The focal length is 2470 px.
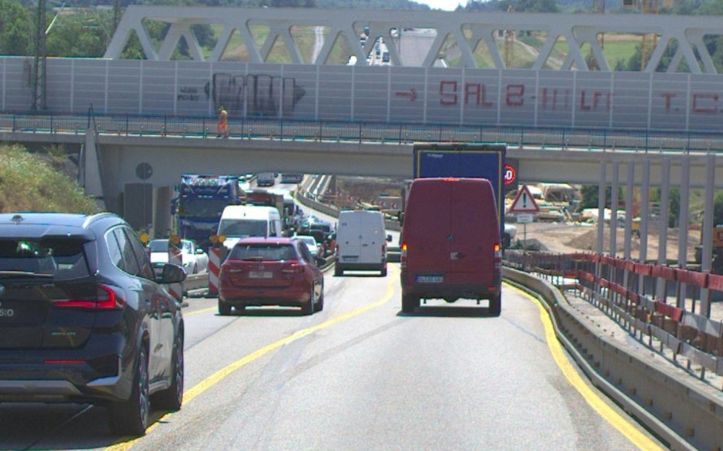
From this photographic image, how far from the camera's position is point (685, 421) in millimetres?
18412

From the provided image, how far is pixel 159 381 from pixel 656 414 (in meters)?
5.01

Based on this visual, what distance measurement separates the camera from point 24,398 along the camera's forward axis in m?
16.6

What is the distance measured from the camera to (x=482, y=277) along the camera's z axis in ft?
154

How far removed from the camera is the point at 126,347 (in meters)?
16.7

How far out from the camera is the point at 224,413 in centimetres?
1990

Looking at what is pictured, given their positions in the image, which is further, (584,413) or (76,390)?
(584,413)

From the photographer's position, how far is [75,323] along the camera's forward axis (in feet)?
54.6

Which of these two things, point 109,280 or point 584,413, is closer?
point 109,280

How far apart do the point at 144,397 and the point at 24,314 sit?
3.48 ft

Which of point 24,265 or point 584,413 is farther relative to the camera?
point 584,413

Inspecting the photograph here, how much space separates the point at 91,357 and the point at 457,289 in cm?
3066

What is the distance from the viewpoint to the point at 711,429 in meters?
16.8

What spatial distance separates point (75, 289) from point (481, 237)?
101ft

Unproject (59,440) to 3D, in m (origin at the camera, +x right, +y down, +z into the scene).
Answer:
(-2.10, 1.49, 17.25)

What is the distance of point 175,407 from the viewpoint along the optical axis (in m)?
19.9

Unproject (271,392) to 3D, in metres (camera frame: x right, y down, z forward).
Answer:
(-0.84, 1.53, 22.90)

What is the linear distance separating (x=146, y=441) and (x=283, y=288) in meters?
28.0

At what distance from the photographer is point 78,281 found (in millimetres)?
16606

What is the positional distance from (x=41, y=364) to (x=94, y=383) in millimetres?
401

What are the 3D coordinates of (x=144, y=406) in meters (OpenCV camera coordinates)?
(-1.49, 1.24, 17.04)
